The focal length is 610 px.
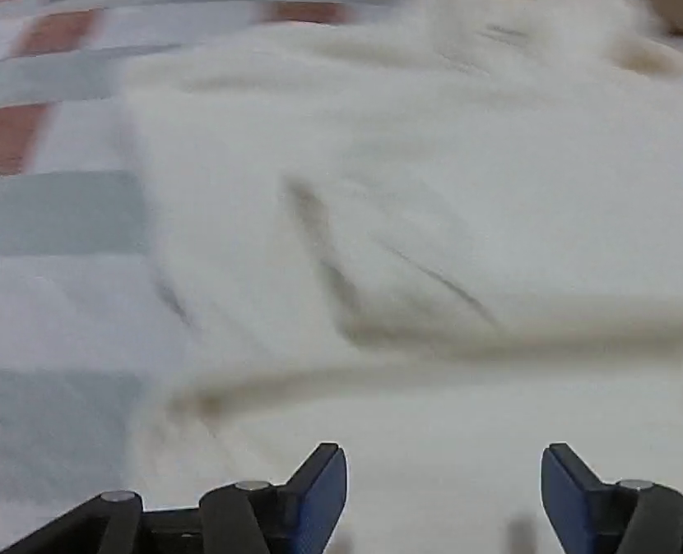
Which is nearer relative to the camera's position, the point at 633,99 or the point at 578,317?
the point at 578,317

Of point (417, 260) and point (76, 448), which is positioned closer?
point (76, 448)

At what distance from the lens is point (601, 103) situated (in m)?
0.403

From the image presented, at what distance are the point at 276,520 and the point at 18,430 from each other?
0.207 metres

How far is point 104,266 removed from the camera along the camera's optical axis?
1.032 ft

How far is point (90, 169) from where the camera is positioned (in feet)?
1.166

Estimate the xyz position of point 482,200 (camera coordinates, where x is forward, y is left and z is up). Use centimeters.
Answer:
(33.5, -7.7, 4.3)

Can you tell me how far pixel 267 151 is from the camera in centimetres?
35.0

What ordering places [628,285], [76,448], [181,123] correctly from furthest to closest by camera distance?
[181,123] → [628,285] → [76,448]

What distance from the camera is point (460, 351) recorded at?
28.1 centimetres

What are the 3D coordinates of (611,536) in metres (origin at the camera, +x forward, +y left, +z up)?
(0.098, -0.048, -0.047)

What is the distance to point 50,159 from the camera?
36.0 centimetres

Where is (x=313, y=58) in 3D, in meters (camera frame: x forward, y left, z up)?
(0.405, 0.023, 0.149)

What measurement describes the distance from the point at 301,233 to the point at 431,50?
18.2cm

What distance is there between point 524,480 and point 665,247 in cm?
17.3

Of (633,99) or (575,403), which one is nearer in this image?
(575,403)

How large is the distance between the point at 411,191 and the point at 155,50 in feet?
0.799

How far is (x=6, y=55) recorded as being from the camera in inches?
16.82

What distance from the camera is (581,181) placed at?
352 mm

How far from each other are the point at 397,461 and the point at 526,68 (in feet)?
1.018

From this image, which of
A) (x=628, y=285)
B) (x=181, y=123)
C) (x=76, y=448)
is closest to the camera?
(x=76, y=448)

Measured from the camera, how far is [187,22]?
1.504 ft

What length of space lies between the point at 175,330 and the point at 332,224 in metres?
0.095
